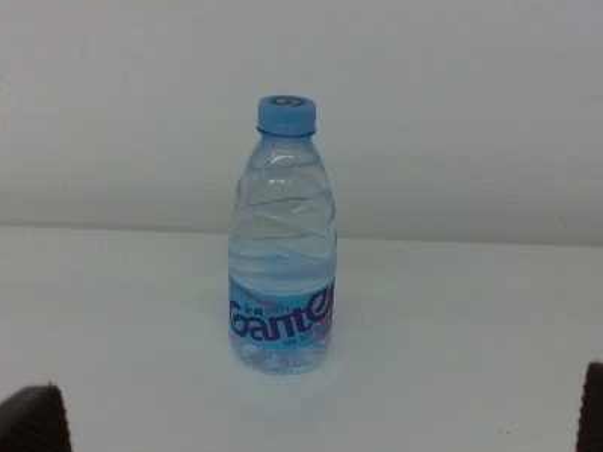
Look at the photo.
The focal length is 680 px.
Give the true size of the bottle near [281, 244] along its longest axis.
Answer: 16.8 cm
what depth is the bottle near [281, 244] at
Answer: 39.0 cm
Give your best guess for how wide the bottle near [281, 244] is.
Answer: 6.2 cm
